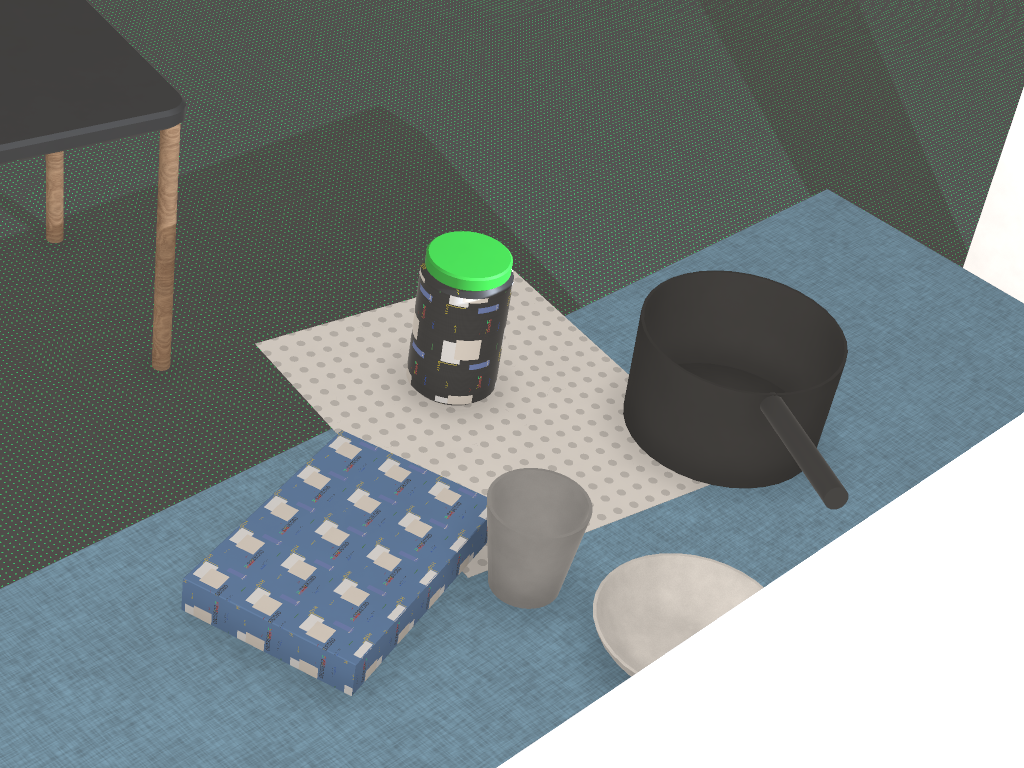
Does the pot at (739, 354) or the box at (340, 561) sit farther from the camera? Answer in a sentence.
The pot is farther.
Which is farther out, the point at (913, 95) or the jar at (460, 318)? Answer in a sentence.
The point at (913, 95) lies farther out.
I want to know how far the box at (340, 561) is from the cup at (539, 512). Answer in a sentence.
That's roughly 0.18 metres.
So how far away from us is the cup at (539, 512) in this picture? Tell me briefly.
1.70 metres, roughly.
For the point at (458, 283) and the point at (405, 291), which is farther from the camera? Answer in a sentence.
My answer is the point at (405, 291).
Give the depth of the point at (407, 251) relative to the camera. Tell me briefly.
Maybe 3.35 metres.
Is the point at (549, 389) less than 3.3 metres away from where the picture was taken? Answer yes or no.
Yes
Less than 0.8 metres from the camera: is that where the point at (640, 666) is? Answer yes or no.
No
